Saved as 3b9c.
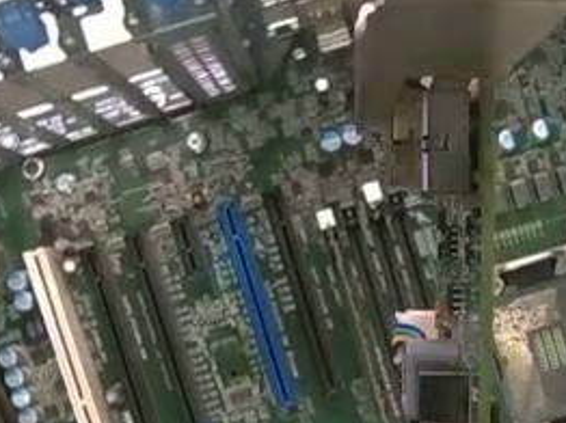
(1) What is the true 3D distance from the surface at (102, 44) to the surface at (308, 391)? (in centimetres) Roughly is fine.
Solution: 17 centimetres
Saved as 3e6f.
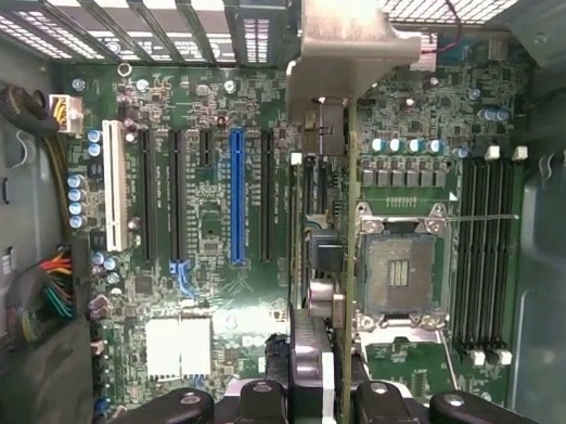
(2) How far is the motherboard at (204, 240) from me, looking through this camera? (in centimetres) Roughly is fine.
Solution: 30 centimetres
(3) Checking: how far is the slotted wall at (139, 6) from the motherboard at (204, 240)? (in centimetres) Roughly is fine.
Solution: 16 centimetres
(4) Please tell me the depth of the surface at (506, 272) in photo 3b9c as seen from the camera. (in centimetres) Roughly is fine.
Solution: 36 centimetres
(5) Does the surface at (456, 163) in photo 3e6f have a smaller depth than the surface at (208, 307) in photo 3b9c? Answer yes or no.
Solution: yes
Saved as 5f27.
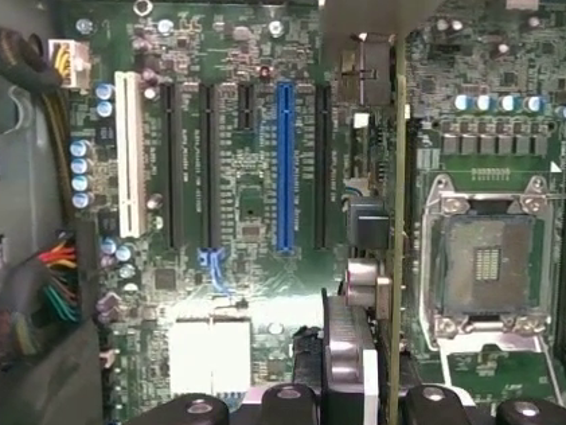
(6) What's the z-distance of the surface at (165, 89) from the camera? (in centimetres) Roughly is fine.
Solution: 28 centimetres
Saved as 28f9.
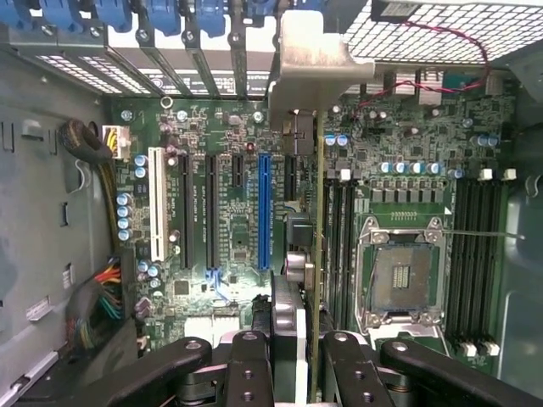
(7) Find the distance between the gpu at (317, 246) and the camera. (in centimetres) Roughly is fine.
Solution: 12 centimetres
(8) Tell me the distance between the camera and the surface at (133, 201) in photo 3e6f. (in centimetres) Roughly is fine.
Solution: 29 centimetres
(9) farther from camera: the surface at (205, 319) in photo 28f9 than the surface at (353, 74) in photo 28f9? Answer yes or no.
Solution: yes
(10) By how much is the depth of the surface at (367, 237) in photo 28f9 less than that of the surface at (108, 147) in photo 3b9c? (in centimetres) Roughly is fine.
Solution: 11 centimetres
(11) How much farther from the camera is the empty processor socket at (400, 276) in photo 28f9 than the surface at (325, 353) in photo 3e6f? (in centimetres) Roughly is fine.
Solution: 16 centimetres
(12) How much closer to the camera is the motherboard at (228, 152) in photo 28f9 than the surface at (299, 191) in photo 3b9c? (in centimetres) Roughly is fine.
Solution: 11 centimetres
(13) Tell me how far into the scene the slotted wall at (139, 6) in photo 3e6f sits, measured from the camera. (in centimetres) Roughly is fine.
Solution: 19 centimetres
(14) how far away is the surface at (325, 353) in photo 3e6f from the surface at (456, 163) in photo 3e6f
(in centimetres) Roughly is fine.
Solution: 23 centimetres
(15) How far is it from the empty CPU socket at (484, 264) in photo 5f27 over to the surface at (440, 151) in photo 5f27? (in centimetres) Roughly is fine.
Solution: 7 centimetres
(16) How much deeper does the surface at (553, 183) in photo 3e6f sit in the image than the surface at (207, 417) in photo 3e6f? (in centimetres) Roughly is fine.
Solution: 18 centimetres
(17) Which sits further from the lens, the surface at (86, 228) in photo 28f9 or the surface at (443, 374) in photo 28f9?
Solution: the surface at (86, 228) in photo 28f9
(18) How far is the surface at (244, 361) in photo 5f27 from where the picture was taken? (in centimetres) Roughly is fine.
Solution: 30 centimetres
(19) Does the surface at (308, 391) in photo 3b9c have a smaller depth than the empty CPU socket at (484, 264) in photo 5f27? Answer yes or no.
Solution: no
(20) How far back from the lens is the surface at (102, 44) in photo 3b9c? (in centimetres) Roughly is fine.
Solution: 27 centimetres
